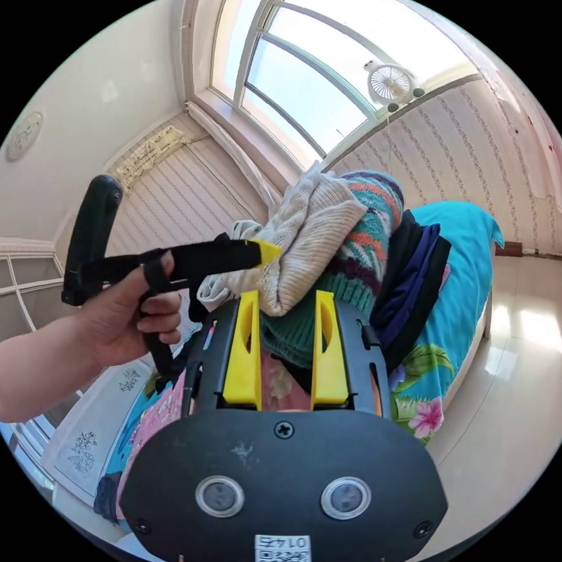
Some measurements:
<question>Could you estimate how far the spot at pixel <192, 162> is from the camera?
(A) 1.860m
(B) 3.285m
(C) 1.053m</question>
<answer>A</answer>
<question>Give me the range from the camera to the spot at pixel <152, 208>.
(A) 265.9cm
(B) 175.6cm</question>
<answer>B</answer>
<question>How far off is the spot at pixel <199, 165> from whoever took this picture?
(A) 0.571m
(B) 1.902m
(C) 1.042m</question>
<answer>B</answer>
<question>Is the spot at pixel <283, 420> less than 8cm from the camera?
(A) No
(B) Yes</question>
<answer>B</answer>
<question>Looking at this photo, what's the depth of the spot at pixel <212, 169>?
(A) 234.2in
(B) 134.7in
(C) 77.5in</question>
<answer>C</answer>
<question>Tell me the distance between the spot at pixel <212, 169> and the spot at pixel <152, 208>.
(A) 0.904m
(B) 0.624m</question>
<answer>A</answer>
